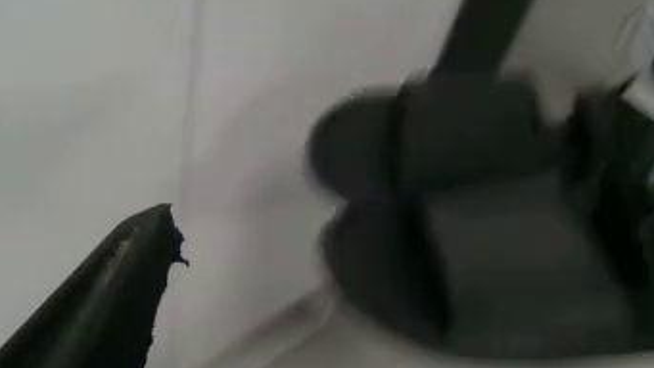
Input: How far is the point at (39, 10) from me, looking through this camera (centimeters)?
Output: Estimated at 24.2 cm.
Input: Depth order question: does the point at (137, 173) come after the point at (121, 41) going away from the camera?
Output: Yes.
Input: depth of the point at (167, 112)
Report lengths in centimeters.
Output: Maybe 31.5 cm.
